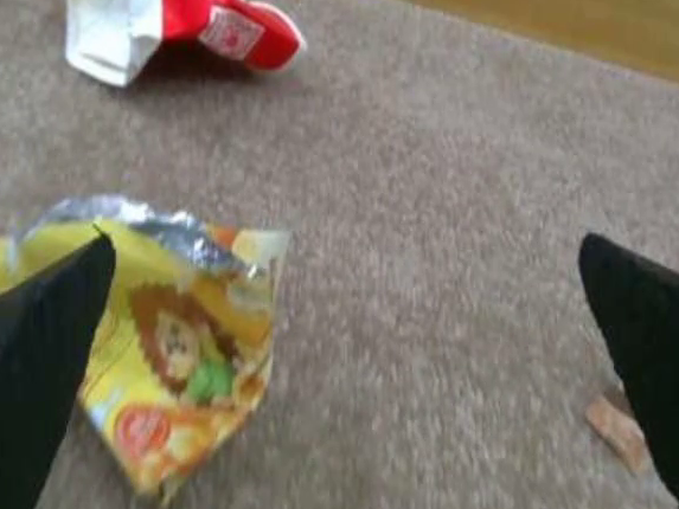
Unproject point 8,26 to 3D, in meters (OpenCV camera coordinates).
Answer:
(-0.222, -0.115, 0.374)

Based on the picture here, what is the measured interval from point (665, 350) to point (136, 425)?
0.553 feet

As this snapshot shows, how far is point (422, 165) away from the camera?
39.2cm

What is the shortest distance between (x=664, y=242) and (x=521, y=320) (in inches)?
5.83

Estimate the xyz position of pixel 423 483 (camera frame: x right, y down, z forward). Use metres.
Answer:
(0.035, 0.073, 0.248)

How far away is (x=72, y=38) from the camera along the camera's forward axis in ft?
1.162

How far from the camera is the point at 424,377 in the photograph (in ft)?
0.929

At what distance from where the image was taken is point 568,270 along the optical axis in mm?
361

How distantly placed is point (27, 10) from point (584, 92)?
0.450 meters

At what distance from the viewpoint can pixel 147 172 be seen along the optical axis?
32.1 centimetres

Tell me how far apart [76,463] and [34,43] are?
0.249m

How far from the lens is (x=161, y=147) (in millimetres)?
337

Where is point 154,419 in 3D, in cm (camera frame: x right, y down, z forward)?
(-6.8, 4.6, 20.8)

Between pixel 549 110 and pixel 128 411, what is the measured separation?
0.394 meters

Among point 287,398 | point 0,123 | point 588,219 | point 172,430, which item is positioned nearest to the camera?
point 172,430

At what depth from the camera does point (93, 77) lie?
0.361 m

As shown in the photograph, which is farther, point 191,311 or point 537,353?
point 537,353

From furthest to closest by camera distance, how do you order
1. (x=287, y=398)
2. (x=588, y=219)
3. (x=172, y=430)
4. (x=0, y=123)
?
(x=588, y=219)
(x=0, y=123)
(x=287, y=398)
(x=172, y=430)

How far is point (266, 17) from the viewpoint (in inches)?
14.24

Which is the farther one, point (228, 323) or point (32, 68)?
point (32, 68)

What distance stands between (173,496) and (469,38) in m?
0.425

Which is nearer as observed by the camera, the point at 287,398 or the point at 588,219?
the point at 287,398

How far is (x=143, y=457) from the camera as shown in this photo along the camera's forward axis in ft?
0.654
